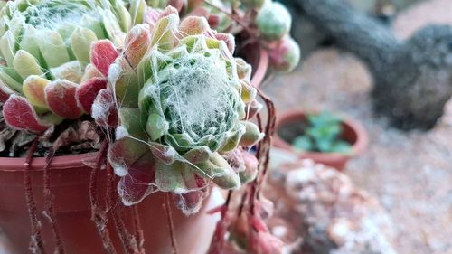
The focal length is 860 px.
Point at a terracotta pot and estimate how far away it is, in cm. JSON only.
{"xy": [324, 158], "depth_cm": 108.9}
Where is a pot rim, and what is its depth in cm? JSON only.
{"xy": [343, 120], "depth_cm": 120.1}
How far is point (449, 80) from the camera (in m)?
1.213
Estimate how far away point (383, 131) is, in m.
1.320
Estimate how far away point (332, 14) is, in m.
1.385
